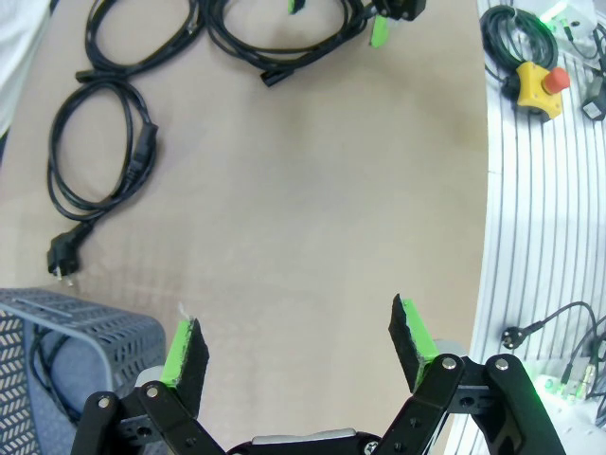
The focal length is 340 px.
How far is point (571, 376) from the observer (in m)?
0.408

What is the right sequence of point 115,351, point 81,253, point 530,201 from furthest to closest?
point 530,201 > point 81,253 > point 115,351

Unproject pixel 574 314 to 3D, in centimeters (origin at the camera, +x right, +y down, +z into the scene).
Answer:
(48.1, 14.5, 46.5)

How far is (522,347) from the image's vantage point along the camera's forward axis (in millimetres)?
453

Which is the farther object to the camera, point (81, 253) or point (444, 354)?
point (81, 253)

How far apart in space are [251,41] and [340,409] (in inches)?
15.61

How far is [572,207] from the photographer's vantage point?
47.5 centimetres

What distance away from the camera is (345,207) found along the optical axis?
32.3cm

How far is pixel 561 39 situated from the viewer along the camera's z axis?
0.462m

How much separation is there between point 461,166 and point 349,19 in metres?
0.200

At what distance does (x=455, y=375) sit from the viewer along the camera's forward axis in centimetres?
8.7

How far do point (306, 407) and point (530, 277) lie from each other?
0.409 m

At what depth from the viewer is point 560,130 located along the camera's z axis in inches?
19.01

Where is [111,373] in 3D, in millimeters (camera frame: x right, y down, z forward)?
(-127, 93, 189)

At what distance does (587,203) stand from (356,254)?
50.1cm

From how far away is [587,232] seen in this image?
47.3cm

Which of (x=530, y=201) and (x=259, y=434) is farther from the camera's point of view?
(x=530, y=201)
